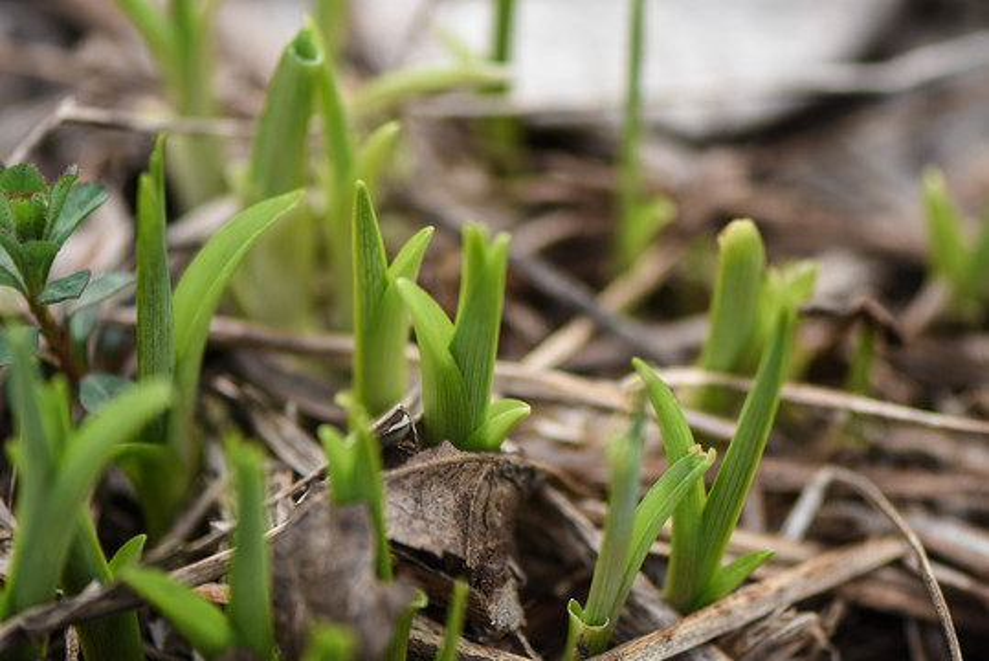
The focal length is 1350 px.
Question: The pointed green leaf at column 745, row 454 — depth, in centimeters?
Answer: approx. 29.6 cm

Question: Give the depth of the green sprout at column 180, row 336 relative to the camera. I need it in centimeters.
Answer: approx. 30.8 cm

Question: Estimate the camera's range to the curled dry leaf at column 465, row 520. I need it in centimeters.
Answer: approx. 30.2 cm

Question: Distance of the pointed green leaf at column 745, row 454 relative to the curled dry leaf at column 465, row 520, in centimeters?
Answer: approx. 6.4 cm

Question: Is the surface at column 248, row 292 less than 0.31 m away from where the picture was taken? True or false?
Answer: false

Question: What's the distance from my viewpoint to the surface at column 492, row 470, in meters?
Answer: approx. 0.313 m

